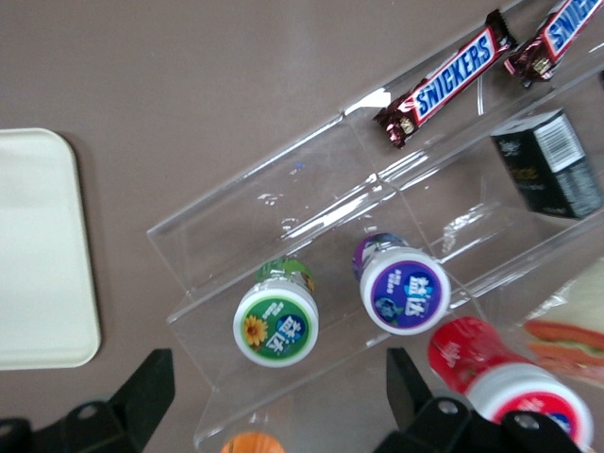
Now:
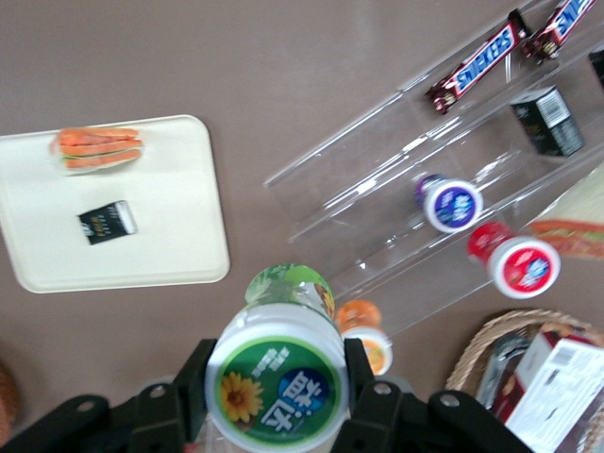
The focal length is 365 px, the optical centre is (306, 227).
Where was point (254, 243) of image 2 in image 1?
[137, 312]
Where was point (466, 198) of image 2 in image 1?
[424, 282]
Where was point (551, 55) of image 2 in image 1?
[544, 75]
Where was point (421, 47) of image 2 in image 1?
[371, 57]
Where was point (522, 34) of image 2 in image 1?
[505, 44]
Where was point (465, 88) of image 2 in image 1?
[428, 112]
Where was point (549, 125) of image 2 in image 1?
[554, 167]
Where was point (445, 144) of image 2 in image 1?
[400, 189]
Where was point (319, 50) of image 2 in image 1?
[233, 52]
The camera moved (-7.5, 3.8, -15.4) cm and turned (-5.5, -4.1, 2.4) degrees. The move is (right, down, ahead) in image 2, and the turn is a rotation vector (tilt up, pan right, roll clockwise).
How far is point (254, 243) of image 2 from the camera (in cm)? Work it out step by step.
Same point in image 1: (137, 312)
Lens distortion: small
Corrected for the turn = (137, 312) rotated by (5.5, 4.1, -2.4) degrees = (173, 280)
Shift in x = 173 - 254 = -81 px
Pixels from centre = 173 - 306 = -133 px
Depth = (focal length × move right - pixels from centre × move ahead) / shift = (365 × (-7.5) - (-133) × (-15.4)) / (-81) = (-2737.5 - 2048.2) / (-81) = -4785.7 / (-81) = 59.1 cm
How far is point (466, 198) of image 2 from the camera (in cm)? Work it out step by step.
Same point in image 1: (424, 282)
Lens distortion: small
Corrected for the turn = (424, 282) rotated by (5.5, 4.1, -2.4) degrees = (454, 242)
Shift in y = 242 - 198 = 44 px
Pixels from centre = 242 - 227 = 15 px
Depth = (focal length × move down - pixels from centre × move ahead) / shift = (365 × 3.8 - 15 × (-15.4)) / 44 = (1387 - (-231)) / 44 = 1618 / 44 = 36.8 cm
